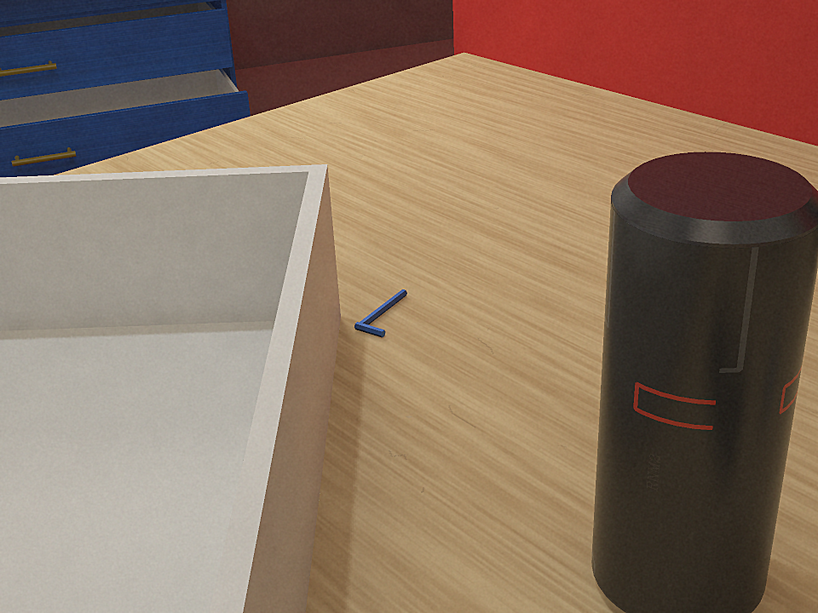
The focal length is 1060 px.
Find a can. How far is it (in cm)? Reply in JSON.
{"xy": [699, 377], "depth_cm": 26.6}
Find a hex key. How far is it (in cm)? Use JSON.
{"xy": [377, 313], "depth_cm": 48.4}
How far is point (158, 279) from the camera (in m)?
0.47
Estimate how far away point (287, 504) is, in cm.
29.8
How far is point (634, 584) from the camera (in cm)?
30.8
